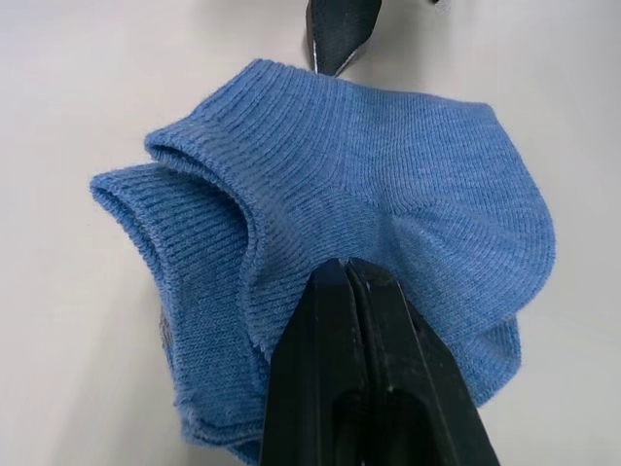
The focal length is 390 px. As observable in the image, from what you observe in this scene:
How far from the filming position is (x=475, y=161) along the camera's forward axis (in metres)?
0.113

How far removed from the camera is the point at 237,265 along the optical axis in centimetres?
8.0

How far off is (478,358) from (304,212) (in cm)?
5.2

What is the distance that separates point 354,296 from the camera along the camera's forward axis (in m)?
0.073

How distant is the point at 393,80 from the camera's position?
0.571ft

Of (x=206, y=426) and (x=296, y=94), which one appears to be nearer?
(x=206, y=426)

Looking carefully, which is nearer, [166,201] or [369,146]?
[166,201]

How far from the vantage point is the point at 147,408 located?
110 mm

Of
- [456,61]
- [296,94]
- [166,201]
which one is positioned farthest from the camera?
[456,61]

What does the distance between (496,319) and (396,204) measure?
0.136ft

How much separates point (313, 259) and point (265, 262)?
0.59 inches

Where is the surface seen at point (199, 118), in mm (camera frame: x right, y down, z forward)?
(-24, -25, 83)

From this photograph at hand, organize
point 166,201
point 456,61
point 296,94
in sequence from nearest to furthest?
point 166,201 → point 296,94 → point 456,61

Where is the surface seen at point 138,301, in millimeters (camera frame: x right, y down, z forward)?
(-57, 23, 126)

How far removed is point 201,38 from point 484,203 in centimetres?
15.3

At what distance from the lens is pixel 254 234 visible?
0.257 feet

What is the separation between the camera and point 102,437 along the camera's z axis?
107 mm

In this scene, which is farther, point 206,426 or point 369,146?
point 369,146

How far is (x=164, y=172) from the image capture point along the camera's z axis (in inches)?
3.00

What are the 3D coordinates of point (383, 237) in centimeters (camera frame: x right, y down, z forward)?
(2.0, 0.1, 10.5)

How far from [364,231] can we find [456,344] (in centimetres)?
3.7

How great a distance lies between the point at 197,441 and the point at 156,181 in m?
0.052

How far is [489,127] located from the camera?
4.78 inches
